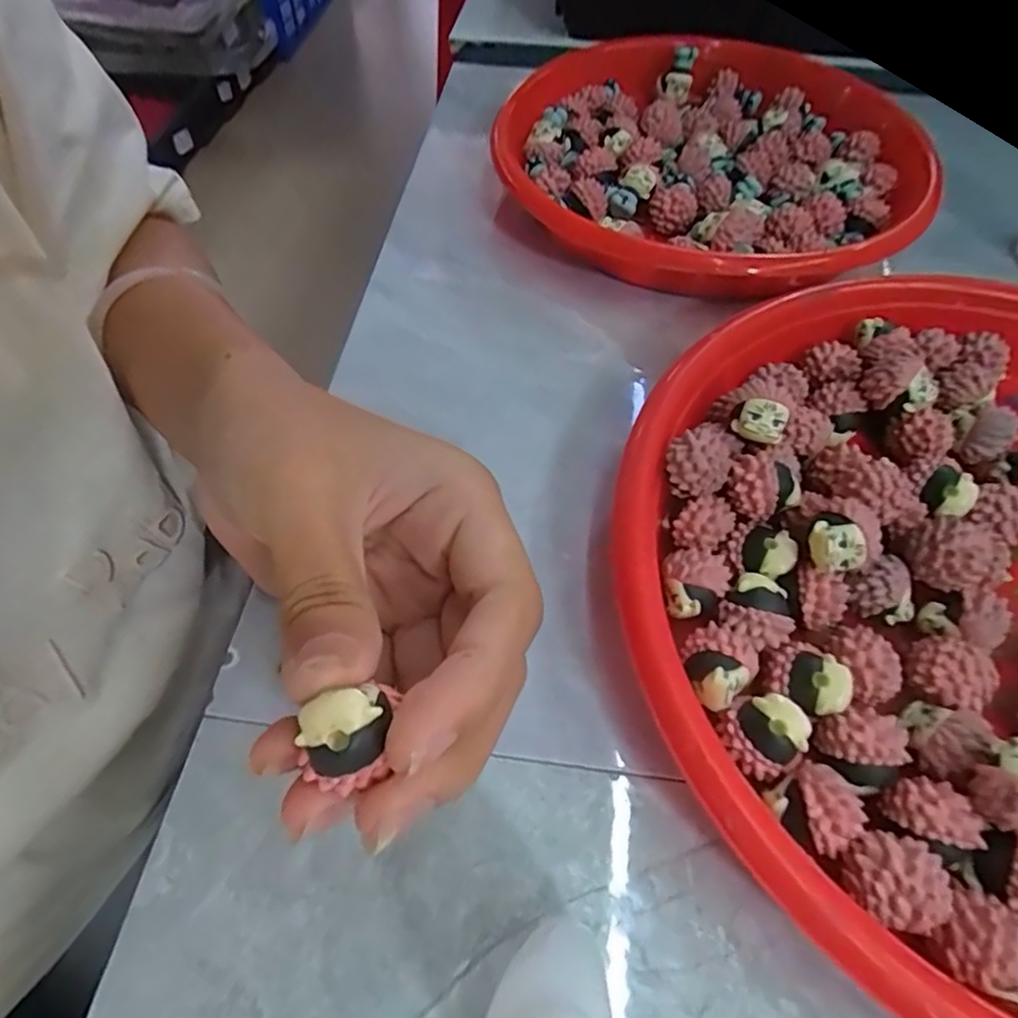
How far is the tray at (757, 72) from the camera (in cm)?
29.0
